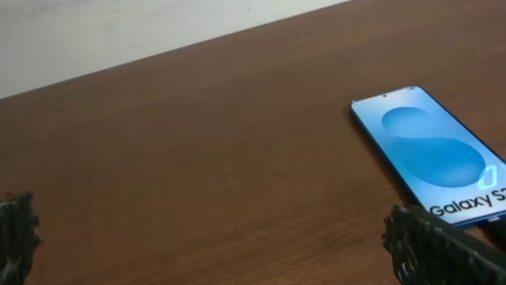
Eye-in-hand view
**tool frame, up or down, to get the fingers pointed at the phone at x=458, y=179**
down

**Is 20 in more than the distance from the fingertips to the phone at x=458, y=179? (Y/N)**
Y

